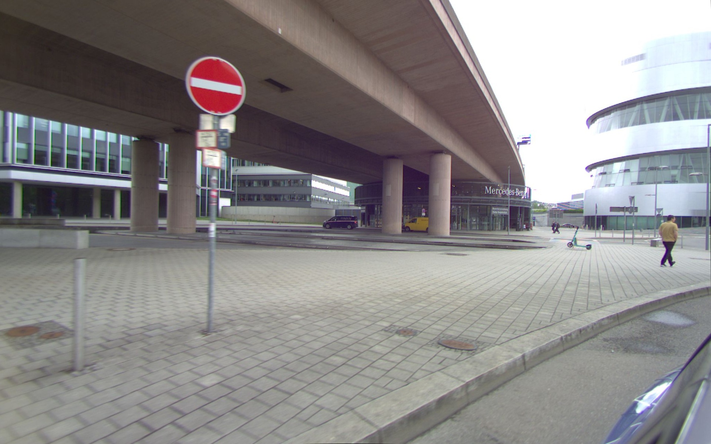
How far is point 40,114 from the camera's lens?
24.1 metres

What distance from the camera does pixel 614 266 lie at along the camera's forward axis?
1101cm

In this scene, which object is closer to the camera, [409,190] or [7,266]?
[7,266]

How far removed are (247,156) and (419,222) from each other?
2327 cm

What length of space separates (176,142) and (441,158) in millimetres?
22038

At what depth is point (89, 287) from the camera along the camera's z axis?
18.5 ft

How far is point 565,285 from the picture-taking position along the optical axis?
7473 millimetres

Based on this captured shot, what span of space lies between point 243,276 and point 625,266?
11194 mm

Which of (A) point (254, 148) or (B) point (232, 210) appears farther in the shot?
(B) point (232, 210)

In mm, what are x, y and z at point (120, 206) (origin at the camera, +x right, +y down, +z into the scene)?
(-33548, -1582, 53531)

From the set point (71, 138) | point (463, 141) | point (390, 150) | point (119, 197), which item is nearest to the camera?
point (390, 150)

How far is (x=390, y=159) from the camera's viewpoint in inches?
1418

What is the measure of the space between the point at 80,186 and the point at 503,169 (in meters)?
68.3

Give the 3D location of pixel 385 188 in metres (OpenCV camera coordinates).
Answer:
(3.47, -2.80, 36.31)

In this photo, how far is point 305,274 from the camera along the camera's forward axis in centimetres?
754

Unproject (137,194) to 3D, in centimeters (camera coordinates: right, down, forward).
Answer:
(-1700, -180, 2923)

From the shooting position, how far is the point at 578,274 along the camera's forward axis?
903cm

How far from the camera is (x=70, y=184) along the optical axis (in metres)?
51.9

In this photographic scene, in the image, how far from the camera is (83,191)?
186 ft

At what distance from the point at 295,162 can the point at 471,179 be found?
29779 millimetres

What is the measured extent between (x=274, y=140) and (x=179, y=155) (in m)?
10.3

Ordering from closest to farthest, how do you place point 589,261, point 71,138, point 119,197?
point 589,261
point 71,138
point 119,197

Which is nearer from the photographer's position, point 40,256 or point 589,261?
point 40,256
